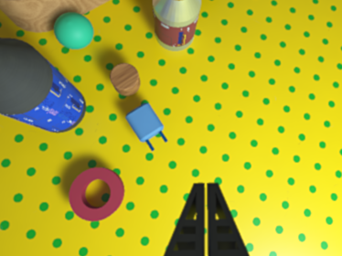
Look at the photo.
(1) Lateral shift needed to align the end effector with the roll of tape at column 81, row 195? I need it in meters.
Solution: 0.140 m to the left.
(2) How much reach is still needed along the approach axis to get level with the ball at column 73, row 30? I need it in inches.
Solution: 9.8 in.
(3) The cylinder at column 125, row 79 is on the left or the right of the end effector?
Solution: Left.
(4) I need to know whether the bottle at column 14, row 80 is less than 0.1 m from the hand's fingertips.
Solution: No.
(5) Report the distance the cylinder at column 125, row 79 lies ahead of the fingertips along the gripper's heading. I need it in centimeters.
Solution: 21.9 cm.
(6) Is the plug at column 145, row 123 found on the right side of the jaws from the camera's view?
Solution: No.
